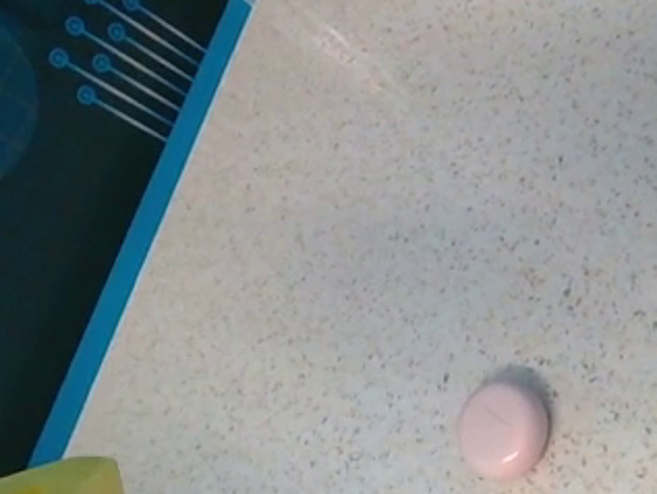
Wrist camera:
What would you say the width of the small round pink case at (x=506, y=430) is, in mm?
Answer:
45 millimetres, roughly.
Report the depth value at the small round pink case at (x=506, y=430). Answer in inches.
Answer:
That's 15.5 inches.
